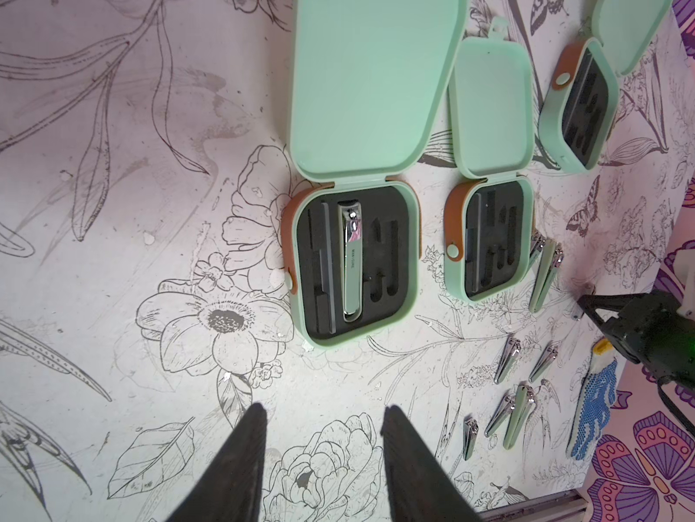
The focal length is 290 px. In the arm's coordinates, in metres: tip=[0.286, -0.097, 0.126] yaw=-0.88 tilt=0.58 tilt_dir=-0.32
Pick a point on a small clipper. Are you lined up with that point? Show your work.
Small clipper: at (351, 207)
Spot straight below the gripper: (241, 309)
Gap right in the image: about 0.074 m
Gap up in the image: about 0.062 m
Image right, in the arm's axes = (cos(yaw), sin(yaw)) = (cos(-0.88), sin(-0.88)) = (0.637, -0.771)
Image up, in the arm's axes = (-sin(yaw), cos(yaw)) = (0.771, 0.637)
Move = gap right * image right + gap up * image up = 0.074 * (0.637, -0.771) + 0.062 * (0.771, 0.637) = (0.095, -0.018) m
Goal = tip + move = (0.286, -0.097) + (0.095, -0.018) = (0.381, -0.115) m
Distance to move = sqrt(0.095^2 + (-0.018)^2) = 0.097 m
Lined up (within 0.02 m)? 0.097 >= 0.02, so no
